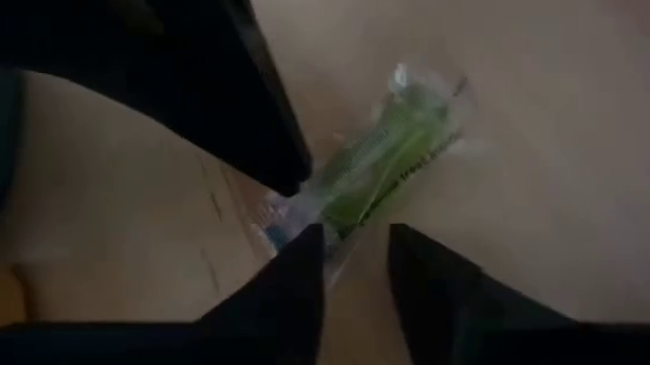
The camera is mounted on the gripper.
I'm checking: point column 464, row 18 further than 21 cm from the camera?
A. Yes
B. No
B. No
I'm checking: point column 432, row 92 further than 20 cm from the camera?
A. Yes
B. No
B. No
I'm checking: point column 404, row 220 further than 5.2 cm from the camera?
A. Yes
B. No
A. Yes
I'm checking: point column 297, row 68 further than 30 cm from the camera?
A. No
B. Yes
A. No
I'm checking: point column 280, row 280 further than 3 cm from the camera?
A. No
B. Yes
B. Yes
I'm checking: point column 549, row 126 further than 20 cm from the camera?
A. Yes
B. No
B. No
